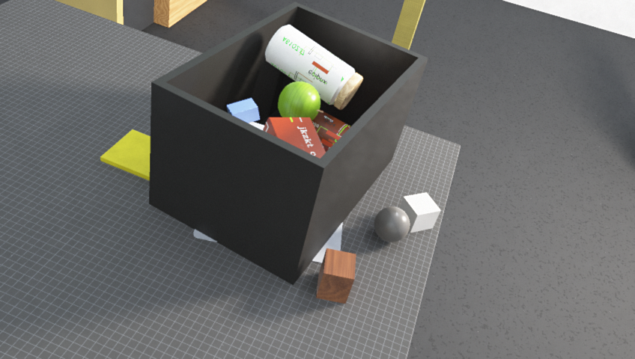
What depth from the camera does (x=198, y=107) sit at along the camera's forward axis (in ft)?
2.46

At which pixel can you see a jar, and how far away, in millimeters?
[313, 66], 913 millimeters

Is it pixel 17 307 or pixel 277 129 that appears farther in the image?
pixel 277 129

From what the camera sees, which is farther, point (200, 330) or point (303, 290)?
point (303, 290)

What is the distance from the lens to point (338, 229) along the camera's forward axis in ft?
3.10

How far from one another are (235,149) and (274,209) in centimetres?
9.5

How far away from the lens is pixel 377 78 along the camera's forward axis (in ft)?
3.38

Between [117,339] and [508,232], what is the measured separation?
5.236 feet

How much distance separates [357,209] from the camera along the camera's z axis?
0.99 meters

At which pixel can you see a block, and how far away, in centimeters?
[336, 276], 80.0 centimeters

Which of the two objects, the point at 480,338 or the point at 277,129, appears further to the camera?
the point at 480,338

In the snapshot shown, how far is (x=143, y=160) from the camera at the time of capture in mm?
967

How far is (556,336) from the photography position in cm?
172.1

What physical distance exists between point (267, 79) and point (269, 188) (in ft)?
1.16

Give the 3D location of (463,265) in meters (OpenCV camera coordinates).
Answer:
(0.465, 0.272, 1.871)

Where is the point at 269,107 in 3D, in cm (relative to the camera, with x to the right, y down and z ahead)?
(-9.2, -13.8, 112.5)

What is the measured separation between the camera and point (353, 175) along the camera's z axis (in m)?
0.87

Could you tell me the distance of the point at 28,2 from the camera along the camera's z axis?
1.30m

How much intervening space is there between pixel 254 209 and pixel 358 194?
23.2 cm
